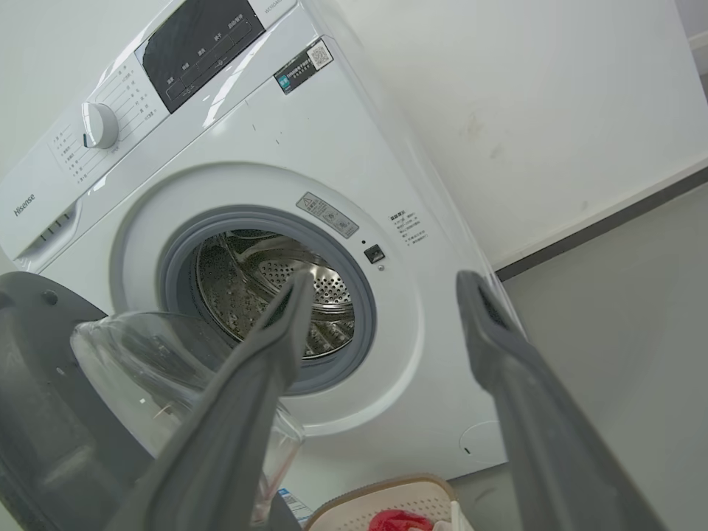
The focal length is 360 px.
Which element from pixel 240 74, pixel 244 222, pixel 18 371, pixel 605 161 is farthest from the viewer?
pixel 605 161

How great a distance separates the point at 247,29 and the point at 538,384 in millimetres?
462

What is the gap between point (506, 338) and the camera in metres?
0.083

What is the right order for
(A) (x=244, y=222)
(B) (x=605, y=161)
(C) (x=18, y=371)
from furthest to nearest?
(B) (x=605, y=161)
(A) (x=244, y=222)
(C) (x=18, y=371)

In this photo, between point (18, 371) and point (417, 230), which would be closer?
point (18, 371)

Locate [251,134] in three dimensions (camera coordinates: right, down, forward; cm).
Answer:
(-12.3, -15.7, 44.1)

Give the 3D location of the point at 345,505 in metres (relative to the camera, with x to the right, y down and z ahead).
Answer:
(-0.016, 0.420, 0.635)

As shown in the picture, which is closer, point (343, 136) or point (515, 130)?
point (343, 136)

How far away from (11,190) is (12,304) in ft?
1.239

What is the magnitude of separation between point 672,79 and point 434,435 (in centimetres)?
103.0

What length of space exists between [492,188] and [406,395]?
67.3cm

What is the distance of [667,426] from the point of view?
0.537 metres

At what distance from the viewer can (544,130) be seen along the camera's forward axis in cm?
92.0

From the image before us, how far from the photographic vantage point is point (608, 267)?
0.896 metres

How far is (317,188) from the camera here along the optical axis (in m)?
0.470

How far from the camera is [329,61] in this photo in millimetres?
394

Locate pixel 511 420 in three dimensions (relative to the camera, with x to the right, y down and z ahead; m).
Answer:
(0.032, 0.031, 0.071)

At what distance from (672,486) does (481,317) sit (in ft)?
2.123

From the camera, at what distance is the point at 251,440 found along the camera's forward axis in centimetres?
7.0

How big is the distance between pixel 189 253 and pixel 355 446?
1.432 feet

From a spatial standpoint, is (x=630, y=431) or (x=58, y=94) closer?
(x=630, y=431)

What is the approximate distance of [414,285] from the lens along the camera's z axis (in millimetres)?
501

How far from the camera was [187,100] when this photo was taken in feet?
1.453
